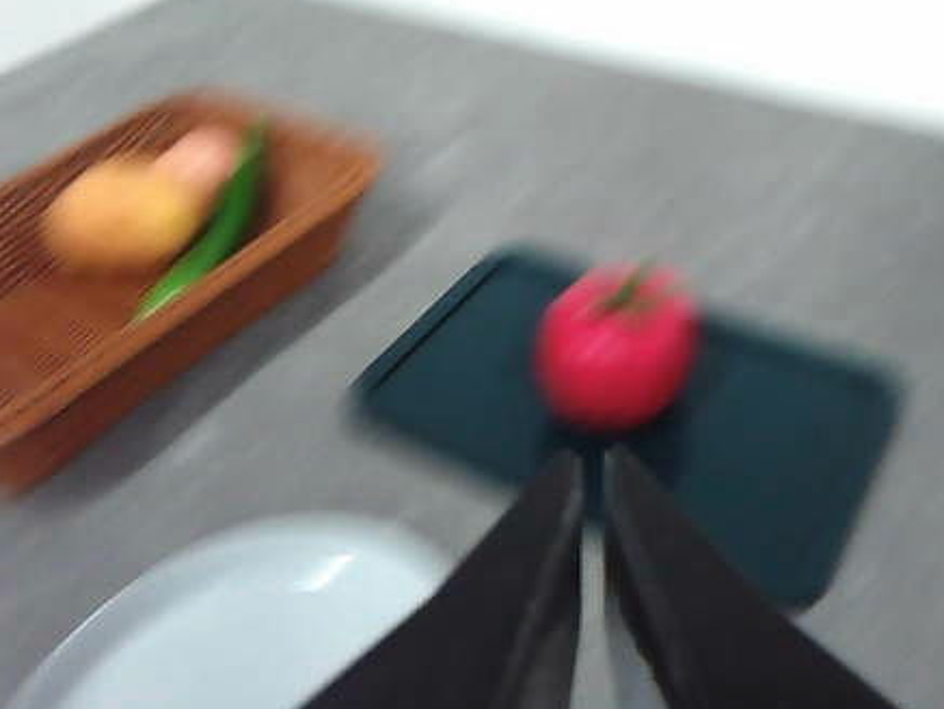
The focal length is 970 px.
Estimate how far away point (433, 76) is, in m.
0.83
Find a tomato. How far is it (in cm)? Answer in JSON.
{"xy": [616, 338], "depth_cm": 47.1}
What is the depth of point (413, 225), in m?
0.66
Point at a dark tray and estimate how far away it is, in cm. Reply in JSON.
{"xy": [770, 444], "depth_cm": 49.5}
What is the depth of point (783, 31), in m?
0.76
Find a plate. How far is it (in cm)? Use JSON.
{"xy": [217, 640], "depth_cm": 41.6}
